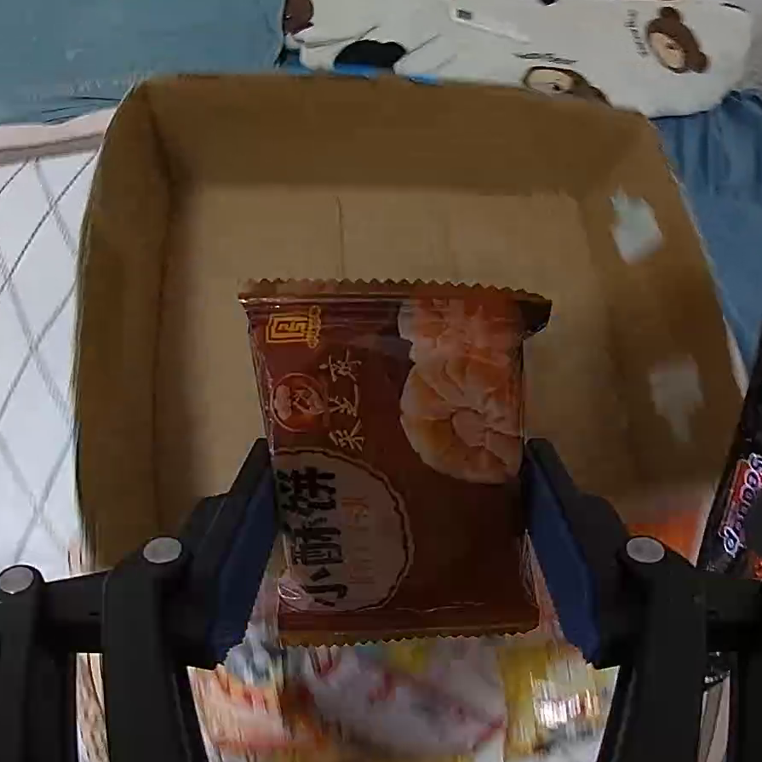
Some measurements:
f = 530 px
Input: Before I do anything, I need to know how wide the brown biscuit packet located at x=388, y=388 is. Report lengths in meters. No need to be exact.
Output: roughly 0.05m
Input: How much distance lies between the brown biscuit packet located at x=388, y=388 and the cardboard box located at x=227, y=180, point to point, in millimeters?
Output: 269mm
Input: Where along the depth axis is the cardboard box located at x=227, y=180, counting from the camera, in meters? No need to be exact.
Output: The camera is 0.33m from the cardboard box located at x=227, y=180.
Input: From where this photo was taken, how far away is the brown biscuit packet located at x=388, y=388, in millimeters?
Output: Roughly 104mm from the viewpoint.
